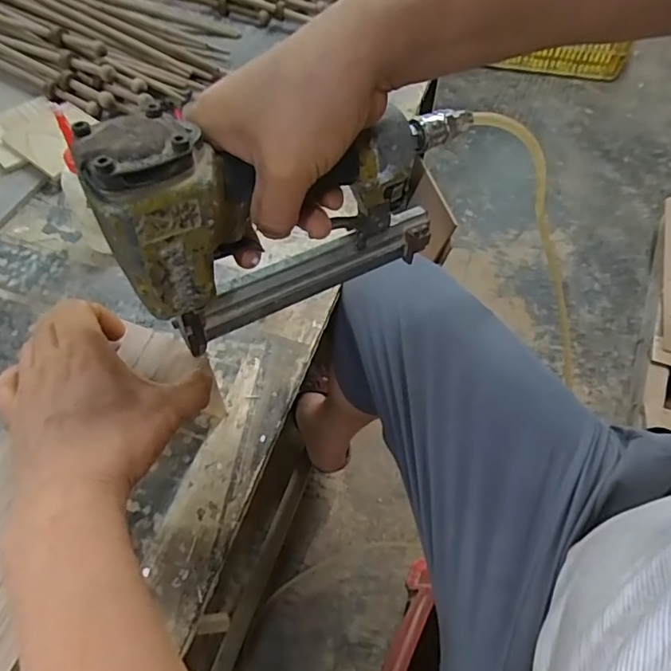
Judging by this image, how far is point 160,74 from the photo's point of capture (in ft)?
2.114

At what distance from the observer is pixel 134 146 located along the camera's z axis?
0.235m

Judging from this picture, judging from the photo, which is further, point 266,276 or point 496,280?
point 496,280

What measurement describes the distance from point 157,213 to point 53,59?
530 mm

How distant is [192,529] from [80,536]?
182mm

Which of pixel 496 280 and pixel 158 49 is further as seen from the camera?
pixel 496 280

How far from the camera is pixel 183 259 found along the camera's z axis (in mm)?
272

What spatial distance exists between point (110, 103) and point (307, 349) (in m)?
0.396

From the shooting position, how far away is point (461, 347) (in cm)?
47.5

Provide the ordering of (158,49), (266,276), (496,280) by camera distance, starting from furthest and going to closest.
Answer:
(496,280)
(158,49)
(266,276)

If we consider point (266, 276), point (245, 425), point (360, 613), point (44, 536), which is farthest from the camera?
point (360, 613)

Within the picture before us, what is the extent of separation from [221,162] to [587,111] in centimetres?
175.7

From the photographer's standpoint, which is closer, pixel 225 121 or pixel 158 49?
pixel 225 121

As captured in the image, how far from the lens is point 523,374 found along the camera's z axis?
482 mm

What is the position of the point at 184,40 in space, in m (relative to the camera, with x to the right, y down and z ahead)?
(-0.200, -0.391, 0.675)

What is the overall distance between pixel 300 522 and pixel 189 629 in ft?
2.128

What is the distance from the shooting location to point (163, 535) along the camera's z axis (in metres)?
0.409

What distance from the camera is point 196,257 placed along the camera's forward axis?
0.908 ft

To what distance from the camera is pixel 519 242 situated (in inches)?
55.72

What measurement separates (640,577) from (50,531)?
0.966 feet

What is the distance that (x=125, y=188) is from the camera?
233 millimetres

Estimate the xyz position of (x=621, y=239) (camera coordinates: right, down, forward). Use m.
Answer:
(0.800, -0.268, 1.425)

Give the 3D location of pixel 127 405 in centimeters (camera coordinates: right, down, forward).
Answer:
(-12.3, 4.1, 30.1)
